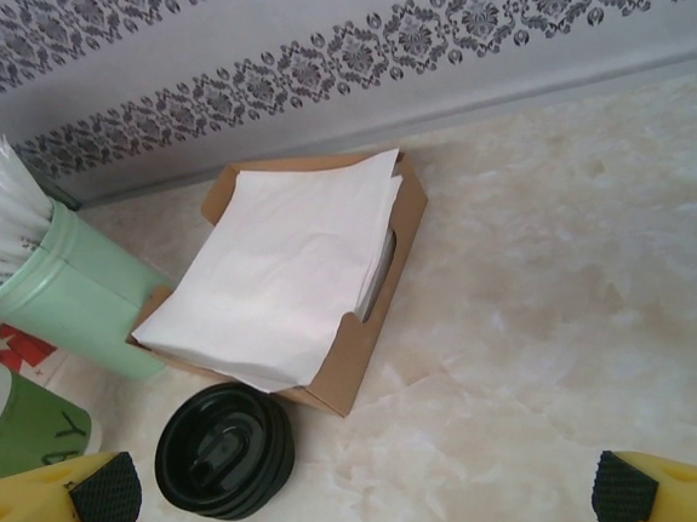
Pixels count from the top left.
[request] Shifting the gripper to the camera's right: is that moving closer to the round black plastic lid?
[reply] no
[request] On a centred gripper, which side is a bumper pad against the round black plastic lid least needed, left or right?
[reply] right
